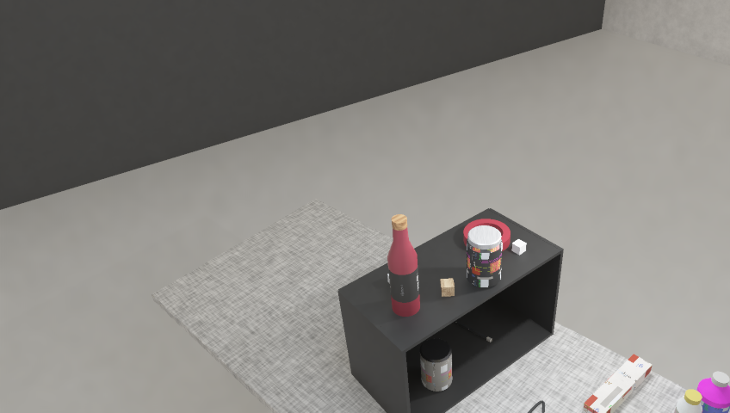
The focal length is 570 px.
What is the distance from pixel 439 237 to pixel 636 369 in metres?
0.547

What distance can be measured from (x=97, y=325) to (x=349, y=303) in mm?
1836

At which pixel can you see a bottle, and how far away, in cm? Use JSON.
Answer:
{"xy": [403, 270], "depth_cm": 113.4}

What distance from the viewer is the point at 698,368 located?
83.11 inches

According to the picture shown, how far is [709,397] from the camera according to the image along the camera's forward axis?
1179mm

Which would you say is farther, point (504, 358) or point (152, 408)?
point (152, 408)

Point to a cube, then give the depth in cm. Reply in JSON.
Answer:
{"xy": [447, 287], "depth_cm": 122.8}

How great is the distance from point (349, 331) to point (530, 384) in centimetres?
45.4

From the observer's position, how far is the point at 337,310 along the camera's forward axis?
1.645 metres

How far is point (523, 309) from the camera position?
1540mm

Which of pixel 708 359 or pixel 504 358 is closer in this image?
pixel 504 358

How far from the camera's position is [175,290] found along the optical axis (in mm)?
1788

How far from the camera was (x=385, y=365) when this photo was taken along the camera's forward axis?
1.230 metres

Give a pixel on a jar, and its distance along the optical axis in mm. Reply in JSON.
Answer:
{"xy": [484, 256], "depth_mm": 1199}

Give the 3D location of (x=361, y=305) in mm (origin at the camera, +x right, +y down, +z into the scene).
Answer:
(-8, 216, 1244)

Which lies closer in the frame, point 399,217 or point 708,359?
point 399,217

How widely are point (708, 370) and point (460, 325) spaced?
1190mm

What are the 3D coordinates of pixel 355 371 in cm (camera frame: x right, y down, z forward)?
(-2.4, 40.6, 141.5)

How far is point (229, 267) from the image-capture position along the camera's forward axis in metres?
1.858

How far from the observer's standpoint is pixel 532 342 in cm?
146.7
